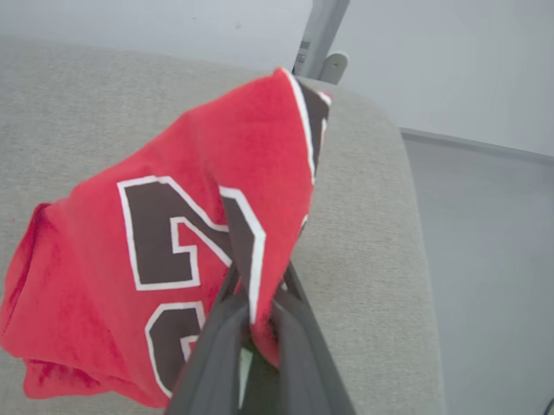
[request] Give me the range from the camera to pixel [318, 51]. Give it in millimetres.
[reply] The distance from the camera to pixel [318, 51] is 565 millimeters.
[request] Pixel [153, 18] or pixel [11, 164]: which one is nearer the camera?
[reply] Comparing pixel [153, 18] with pixel [11, 164], the nearer to the camera is pixel [11, 164].
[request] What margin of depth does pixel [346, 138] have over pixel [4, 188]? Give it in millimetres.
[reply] The front-to-back separation from pixel [4, 188] back to pixel [346, 138] is 130 millimeters.
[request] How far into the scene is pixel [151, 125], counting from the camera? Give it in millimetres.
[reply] Pixel [151, 125] sits 279 millimeters from the camera.
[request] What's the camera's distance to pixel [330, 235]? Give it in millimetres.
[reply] From the viewpoint of this photo, pixel [330, 235] is 283 millimeters away.
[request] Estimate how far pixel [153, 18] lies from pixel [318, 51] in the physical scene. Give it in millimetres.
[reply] A string stretched from pixel [318, 51] to pixel [153, 18] would measure 309 millimeters.
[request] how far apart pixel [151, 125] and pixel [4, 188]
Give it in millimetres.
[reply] The distance from pixel [151, 125] to pixel [4, 188] is 137 millimeters.
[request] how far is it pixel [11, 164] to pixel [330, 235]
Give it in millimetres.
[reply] A string stretched from pixel [11, 164] to pixel [330, 235] would measure 296 millimeters.
